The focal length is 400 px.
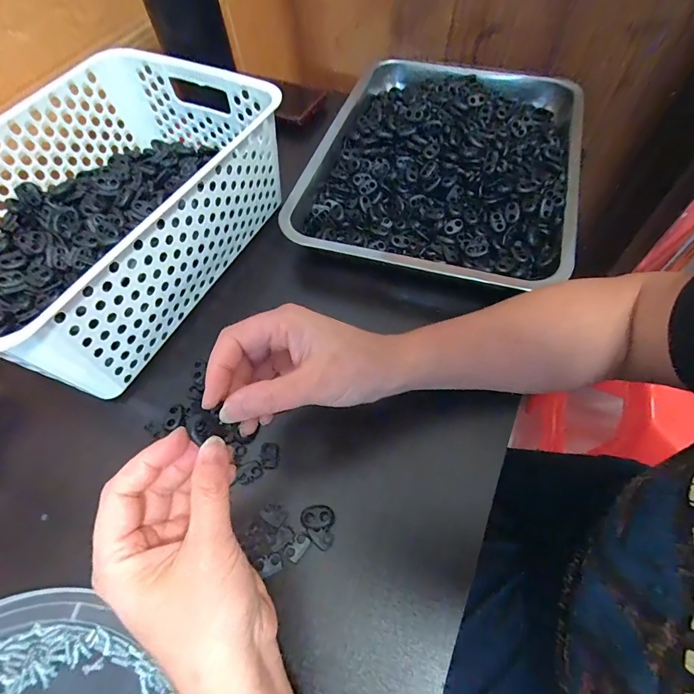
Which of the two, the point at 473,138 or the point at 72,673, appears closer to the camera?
the point at 72,673

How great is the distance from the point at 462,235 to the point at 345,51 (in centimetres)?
74.6

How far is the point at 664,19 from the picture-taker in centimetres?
58.1

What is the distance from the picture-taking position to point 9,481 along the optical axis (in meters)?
0.328

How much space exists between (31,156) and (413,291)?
392mm

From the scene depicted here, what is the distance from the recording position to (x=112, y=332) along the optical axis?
0.957 feet

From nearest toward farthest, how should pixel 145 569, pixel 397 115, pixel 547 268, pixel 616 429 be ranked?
1. pixel 145 569
2. pixel 547 268
3. pixel 397 115
4. pixel 616 429

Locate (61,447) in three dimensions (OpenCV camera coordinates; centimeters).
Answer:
(-25.1, 8.8, 35.6)

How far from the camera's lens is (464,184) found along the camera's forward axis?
1.339 feet

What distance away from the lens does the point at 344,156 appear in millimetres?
443

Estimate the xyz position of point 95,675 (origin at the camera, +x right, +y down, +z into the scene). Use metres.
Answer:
(-0.147, 0.192, 0.235)

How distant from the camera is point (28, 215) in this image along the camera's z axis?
37.8cm

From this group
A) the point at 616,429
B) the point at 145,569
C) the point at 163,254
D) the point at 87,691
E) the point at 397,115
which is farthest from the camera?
the point at 616,429

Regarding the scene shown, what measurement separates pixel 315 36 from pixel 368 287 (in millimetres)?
786

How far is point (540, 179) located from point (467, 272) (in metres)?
0.165

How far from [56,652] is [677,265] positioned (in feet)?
3.522

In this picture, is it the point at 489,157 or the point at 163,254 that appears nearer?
the point at 163,254

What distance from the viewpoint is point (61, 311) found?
0.250 m

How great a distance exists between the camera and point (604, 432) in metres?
0.768

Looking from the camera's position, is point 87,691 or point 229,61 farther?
point 229,61

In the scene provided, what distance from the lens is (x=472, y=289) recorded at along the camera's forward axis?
364mm

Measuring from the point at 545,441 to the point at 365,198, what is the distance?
2.171ft

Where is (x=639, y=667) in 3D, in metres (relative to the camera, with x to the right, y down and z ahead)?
(0.147, 0.161, 0.195)
